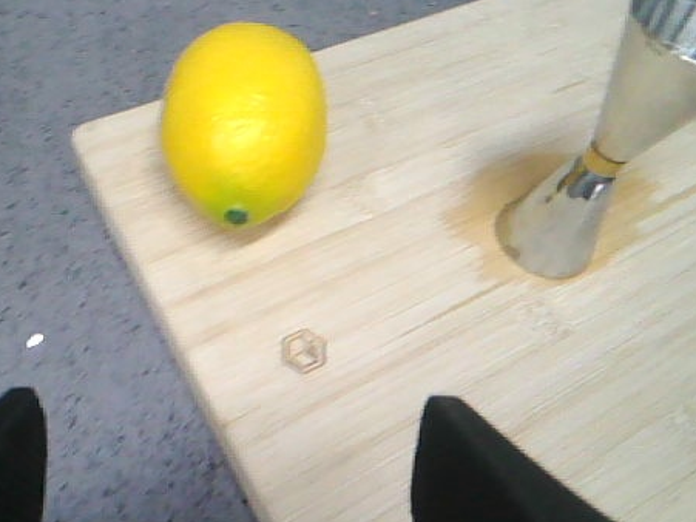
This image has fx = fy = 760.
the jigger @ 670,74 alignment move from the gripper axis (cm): 13 to the right, then 3 up
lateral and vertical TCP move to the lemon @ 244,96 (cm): 1 to the right, then 2 up
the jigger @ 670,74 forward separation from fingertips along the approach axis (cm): 13
